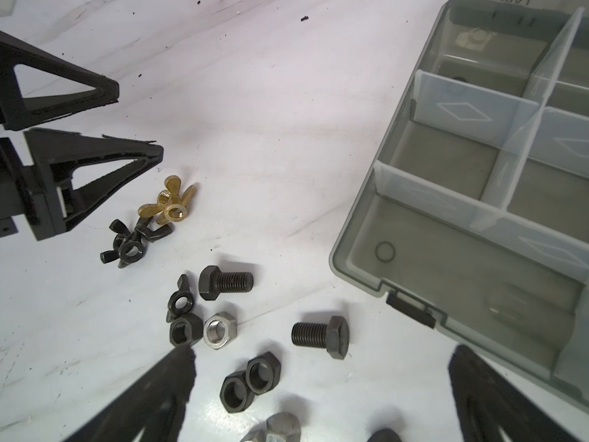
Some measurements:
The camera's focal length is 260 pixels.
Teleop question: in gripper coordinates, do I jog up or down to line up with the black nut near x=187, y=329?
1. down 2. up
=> 1
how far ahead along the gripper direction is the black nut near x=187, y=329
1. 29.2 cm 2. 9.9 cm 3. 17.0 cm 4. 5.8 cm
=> 2
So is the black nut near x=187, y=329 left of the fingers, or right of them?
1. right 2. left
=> 2
